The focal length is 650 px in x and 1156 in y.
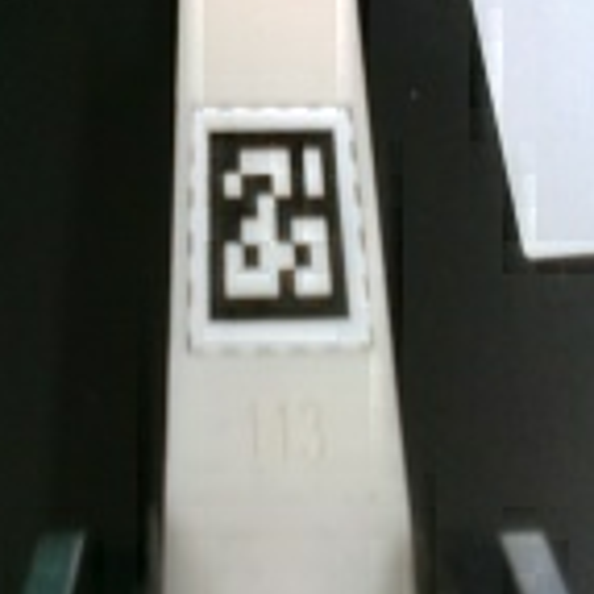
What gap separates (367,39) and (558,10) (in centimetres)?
4.5

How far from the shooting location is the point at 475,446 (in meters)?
0.120

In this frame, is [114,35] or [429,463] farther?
[114,35]

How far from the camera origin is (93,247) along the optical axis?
126mm

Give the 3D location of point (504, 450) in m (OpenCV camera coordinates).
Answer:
(0.036, 0.015, 0.120)

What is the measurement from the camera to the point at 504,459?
12.0 cm

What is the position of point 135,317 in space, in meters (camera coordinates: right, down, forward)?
(-0.030, 0.002, 0.121)

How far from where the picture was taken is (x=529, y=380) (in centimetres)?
12.5

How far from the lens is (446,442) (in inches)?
4.71

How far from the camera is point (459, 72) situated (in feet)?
0.485

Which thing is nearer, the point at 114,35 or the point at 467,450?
the point at 467,450

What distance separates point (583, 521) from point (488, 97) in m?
0.055

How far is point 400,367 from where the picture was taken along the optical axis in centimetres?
12.3

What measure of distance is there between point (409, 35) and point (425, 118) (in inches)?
0.56

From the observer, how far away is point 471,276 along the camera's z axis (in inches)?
5.17

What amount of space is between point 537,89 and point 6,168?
114mm

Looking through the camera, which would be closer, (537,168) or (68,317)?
(68,317)

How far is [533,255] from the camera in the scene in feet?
0.440

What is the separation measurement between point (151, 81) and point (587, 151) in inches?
3.67

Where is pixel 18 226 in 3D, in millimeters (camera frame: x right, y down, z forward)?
(-55, -8, 125)
